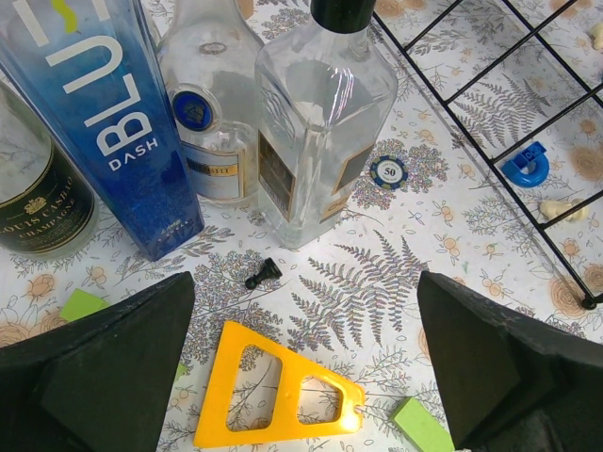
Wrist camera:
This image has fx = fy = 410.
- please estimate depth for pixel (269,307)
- 35.8 cm
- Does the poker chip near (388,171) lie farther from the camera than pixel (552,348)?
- Yes
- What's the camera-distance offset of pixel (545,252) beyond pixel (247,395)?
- 8.0 cm
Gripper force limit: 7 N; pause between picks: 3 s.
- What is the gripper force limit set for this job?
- 7 N
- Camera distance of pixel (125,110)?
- 20.4 cm
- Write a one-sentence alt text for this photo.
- A gripper's dark fingers reach over a floral surface with bottles, a yellow frame-like piece, green blocks and a black wire rack.
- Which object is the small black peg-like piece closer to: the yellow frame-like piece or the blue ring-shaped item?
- the yellow frame-like piece
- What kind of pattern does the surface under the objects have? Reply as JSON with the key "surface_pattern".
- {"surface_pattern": "flowers and leaves"}
